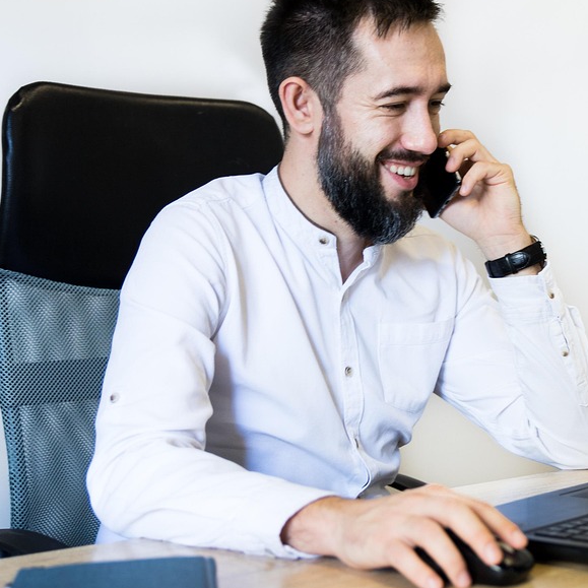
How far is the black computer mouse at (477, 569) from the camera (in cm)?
91.2
